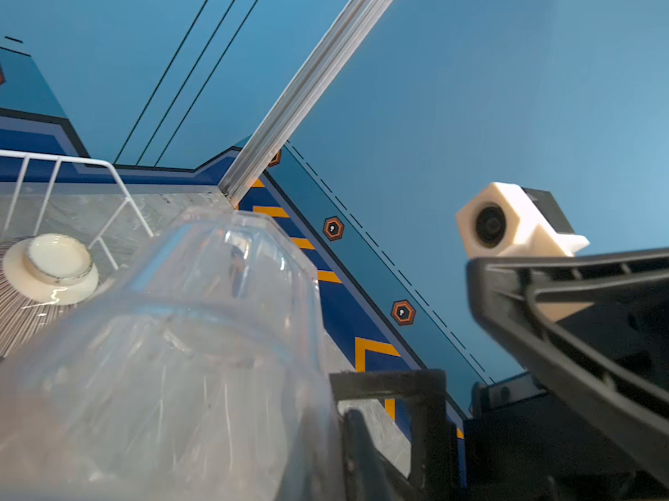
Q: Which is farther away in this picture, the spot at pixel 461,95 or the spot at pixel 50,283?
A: The spot at pixel 461,95.
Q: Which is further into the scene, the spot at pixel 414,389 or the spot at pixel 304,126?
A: The spot at pixel 304,126.
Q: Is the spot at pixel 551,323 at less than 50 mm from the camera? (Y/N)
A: N.
